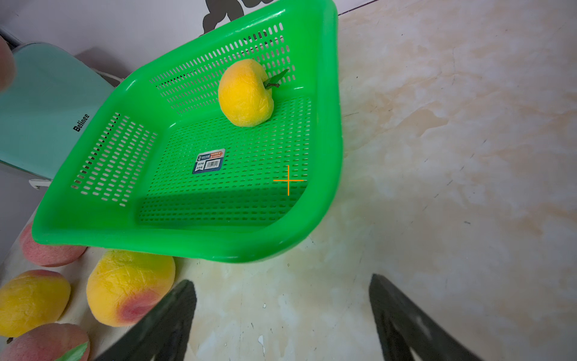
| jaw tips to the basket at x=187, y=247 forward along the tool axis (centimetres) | 3.5 |
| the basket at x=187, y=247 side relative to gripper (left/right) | left |
